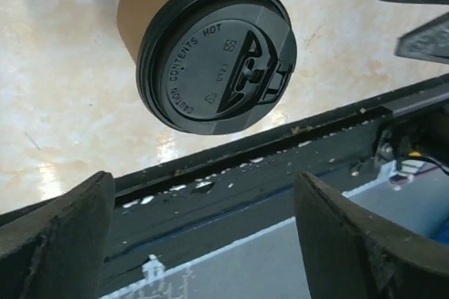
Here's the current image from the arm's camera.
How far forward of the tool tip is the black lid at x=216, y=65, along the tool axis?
Something like 7.2 centimeters.
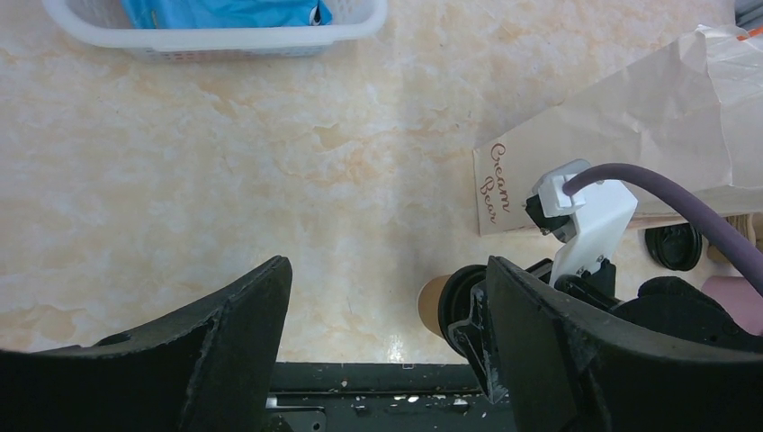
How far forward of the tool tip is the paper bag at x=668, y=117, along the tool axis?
Something like 14.8 centimeters.
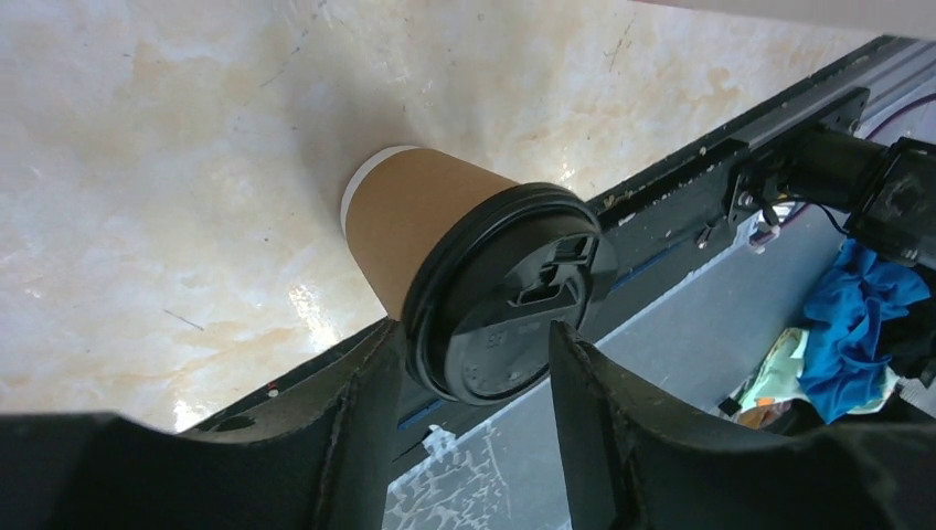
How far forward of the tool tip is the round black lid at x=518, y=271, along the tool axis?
Something like 1.3 centimeters.
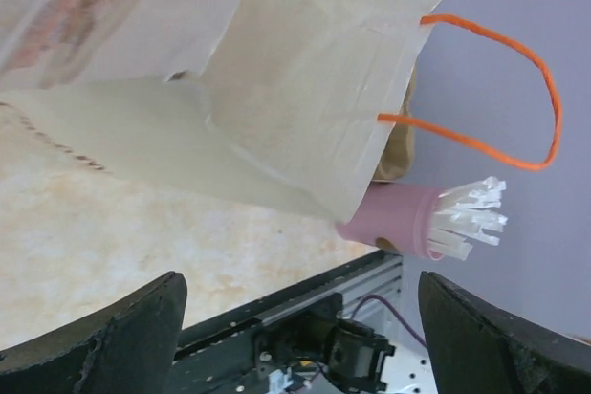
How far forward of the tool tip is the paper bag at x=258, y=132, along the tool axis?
Something like 15.7 centimeters.
